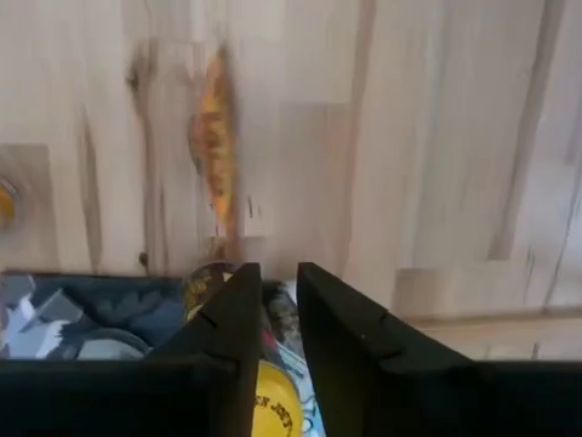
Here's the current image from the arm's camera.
1. hand lined up w/ the thin orange strip at pixel (218, 138) to within 0.013 m? Yes or no?
No.
2. Along the gripper's forward direction, how far do the fingertips have left to the thin orange strip at pixel (218, 138)? A rough figure will do.
Around 0.14 m forward.
